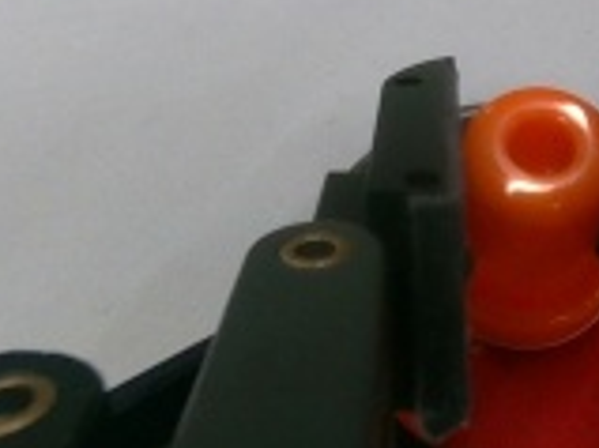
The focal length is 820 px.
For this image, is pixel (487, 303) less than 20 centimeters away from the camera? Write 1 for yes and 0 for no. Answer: 1
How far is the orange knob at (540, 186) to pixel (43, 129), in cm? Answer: 9 centimeters
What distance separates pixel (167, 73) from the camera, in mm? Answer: 156 millimeters
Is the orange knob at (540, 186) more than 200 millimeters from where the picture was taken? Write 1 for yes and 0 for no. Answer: 0
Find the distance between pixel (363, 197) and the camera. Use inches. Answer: 3 inches
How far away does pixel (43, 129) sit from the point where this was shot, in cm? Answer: 15 centimeters
